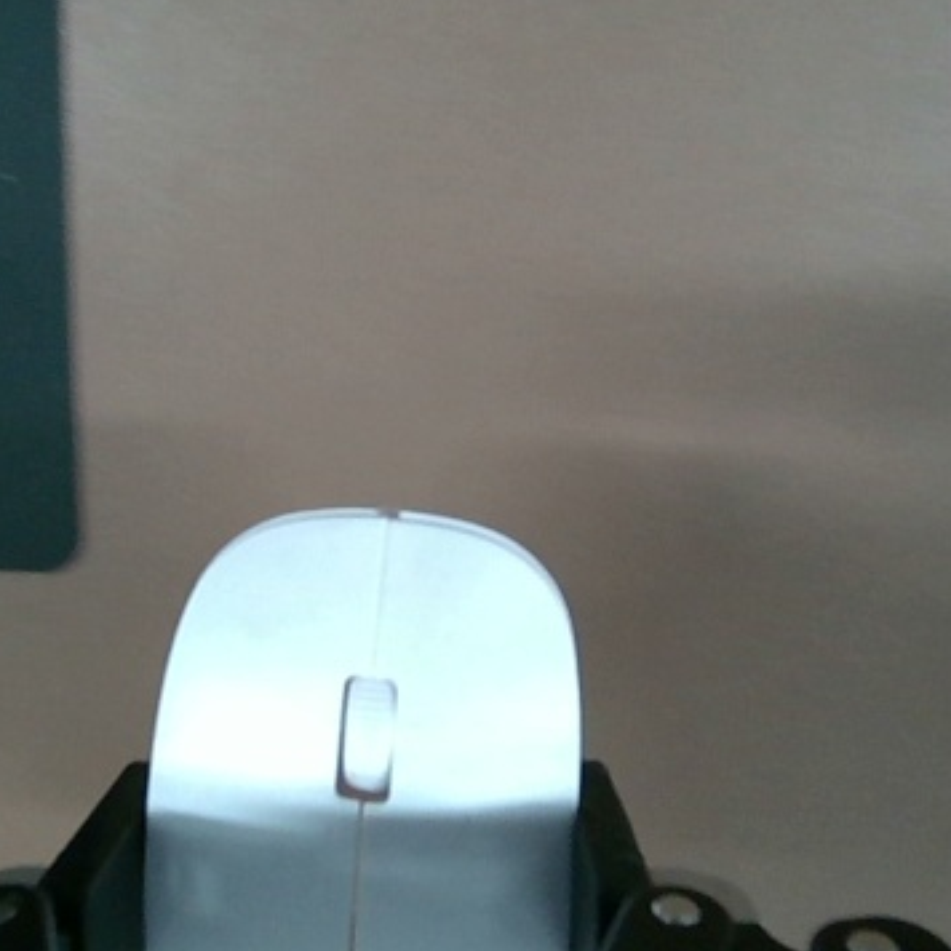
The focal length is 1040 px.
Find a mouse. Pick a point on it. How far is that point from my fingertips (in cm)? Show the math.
Where the fingertips would meet: at (362, 846), depth ≈ 16.4 cm
Mouse: at (361, 792), depth ≈ 13.3 cm
Forward = object depth − fingertip depth = 13.3 − 16.4 = -3.1 cm
Right of the fingertips ≈ 0.2 cm
Down from the fingertips ≈ -1.9 cm
Straight-line distance = √(forward² + right² + down²) = √((-3.1)² + 0.2² + (-1.9)²) = 3.6 cm
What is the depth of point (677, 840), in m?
0.30
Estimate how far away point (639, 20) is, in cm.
24.9
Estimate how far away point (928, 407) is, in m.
0.27
